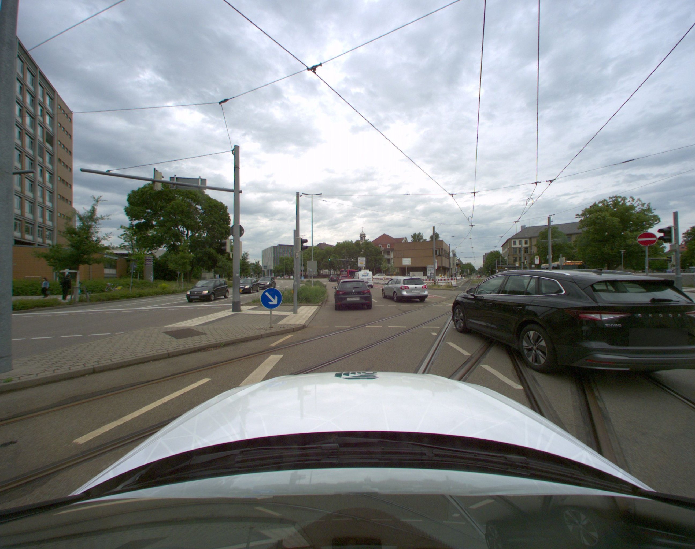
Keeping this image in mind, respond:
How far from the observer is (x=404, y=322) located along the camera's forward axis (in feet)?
27.6

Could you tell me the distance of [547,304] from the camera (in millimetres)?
3918

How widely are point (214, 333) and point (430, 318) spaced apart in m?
6.80

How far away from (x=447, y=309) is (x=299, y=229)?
11.0m

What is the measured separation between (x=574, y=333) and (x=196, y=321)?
10288mm

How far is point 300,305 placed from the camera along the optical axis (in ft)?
45.8

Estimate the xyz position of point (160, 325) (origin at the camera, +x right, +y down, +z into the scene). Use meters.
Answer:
(-6.36, 1.72, 8.60)

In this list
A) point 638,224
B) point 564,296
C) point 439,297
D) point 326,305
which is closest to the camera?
point 564,296

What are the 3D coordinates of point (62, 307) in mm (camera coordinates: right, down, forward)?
(-17895, 2088, 16022)

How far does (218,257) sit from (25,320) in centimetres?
3915

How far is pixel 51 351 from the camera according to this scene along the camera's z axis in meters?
5.27

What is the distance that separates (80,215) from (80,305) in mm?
6240

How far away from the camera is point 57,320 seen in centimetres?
1075

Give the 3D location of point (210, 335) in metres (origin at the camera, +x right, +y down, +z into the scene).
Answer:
(-3.49, 1.53, 6.41)

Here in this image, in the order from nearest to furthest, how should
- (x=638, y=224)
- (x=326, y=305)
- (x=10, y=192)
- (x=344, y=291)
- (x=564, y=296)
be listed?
(x=564, y=296) < (x=10, y=192) < (x=344, y=291) < (x=326, y=305) < (x=638, y=224)

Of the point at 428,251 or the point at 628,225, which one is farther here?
the point at 628,225

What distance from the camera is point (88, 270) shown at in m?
32.7

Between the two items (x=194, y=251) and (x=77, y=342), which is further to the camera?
(x=194, y=251)

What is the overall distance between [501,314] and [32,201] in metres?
70.4

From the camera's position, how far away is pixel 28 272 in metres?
28.9

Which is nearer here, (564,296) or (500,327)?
(564,296)

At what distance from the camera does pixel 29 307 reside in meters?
14.7

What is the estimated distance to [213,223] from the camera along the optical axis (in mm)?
47313
